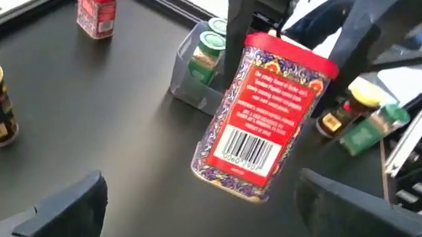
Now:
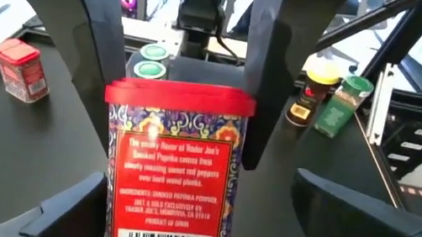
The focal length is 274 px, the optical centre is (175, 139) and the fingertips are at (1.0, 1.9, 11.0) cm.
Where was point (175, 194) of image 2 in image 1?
[269, 113]
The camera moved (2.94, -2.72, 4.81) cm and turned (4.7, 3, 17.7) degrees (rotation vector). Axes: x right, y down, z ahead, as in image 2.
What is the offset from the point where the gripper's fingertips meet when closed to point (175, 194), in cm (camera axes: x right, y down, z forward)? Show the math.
Match in image 1: (269, 113)
Lens distortion: small
With the camera's turn undone = (269, 113) rotated by (-4.7, -3, -17.7) degrees = (244, 111)
Parallax in y = 111 − 194 = -83 px
Pixels from centre = 111 − 139 = -28 px
Depth = (focal length × move down − pixels from centre × move ahead) ÷ parallax = (274 × (-2.72) − (-28) × 4.81) ÷ (-83) = (-745.28 − (-134.68)) ÷ (-83) = -610.6 ÷ (-83) = 7.4 cm
Right of the camera = (x − centre x) × depth ÷ focal length = (175 − 175) × 7.4 ÷ 274 = 0.0 cm
Down from the camera = (y − centre y) × depth ÷ focal length = (194 − 139) × 7.4 ÷ 274 = 1.5 cm
From the fingertips = (right, down, depth) − fingertips = (0.0, 1.5, 7.4) − (1.0, 1.9, 11.0) = (-1.0, -0.4, -3.6) cm
Between the fingers? maybe
